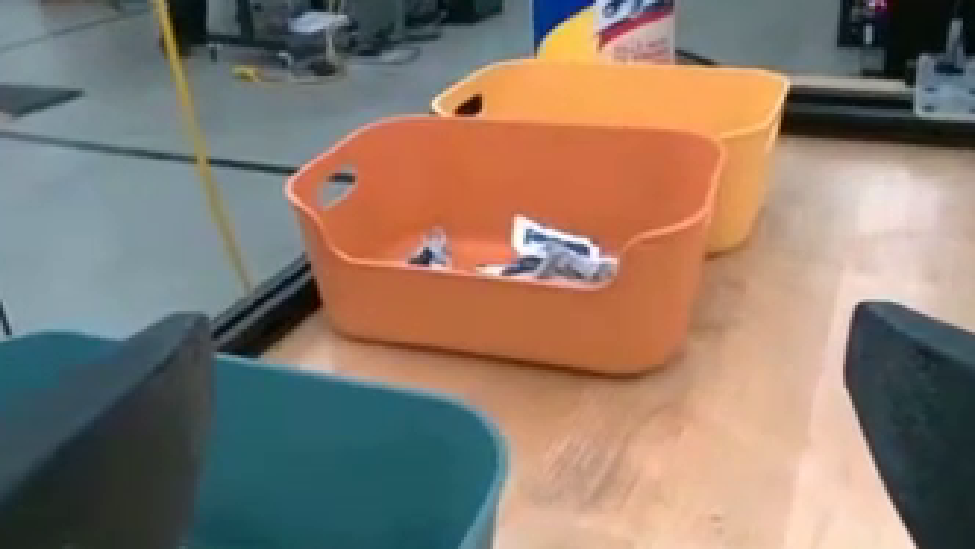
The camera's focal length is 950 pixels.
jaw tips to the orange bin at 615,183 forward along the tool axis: 40.7 centimeters
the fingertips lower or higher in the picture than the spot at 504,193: lower
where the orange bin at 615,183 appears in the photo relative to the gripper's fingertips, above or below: above
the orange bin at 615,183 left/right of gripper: right
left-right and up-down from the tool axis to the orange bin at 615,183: 8.9 centimeters right / 13.2 centimeters down
